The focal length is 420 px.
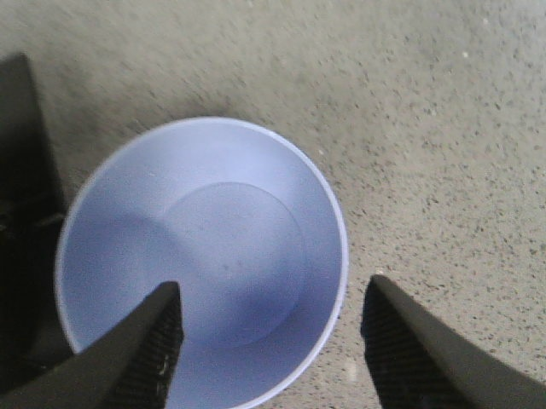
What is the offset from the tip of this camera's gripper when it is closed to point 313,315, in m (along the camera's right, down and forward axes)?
(0.019, 0.032, 0.104)

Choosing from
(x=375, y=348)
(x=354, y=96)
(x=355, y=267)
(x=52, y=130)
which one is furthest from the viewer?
(x=52, y=130)

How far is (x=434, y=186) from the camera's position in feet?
0.91

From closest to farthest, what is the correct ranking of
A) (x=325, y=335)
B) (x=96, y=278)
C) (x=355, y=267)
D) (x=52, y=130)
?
(x=325, y=335), (x=96, y=278), (x=355, y=267), (x=52, y=130)

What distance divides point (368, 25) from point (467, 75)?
7.9cm

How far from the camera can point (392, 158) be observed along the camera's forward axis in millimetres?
285

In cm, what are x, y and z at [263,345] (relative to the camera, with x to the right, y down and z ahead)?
(-0.8, 8.8, 24.5)

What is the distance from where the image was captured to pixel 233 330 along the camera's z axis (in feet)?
0.85

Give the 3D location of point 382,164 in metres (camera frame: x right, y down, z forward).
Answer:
(0.072, -0.021, 0.284)

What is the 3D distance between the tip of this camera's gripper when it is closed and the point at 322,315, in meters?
0.10

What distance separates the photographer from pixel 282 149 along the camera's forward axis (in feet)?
0.74

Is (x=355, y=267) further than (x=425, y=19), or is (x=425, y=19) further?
(x=425, y=19)

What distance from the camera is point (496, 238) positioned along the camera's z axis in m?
0.26

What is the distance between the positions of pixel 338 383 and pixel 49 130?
0.909 feet

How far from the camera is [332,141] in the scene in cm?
29.3

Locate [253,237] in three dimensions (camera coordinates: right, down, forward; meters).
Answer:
(-0.015, 0.028, 0.277)

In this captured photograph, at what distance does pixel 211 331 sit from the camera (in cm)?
26.2

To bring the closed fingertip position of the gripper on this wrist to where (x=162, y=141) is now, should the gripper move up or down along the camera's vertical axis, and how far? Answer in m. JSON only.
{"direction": "up", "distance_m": 0.063}

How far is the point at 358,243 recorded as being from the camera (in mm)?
274

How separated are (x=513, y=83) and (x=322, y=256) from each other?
183 millimetres

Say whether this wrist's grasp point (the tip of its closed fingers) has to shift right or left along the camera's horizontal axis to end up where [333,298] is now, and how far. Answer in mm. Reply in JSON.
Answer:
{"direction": "right", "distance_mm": 27}

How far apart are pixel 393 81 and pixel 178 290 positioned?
242 millimetres

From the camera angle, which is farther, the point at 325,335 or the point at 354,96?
the point at 354,96

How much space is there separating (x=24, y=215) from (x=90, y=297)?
11.9 cm

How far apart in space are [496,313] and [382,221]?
0.281 ft

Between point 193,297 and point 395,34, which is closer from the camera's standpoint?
point 193,297

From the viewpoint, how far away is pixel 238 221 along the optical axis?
28.0 cm
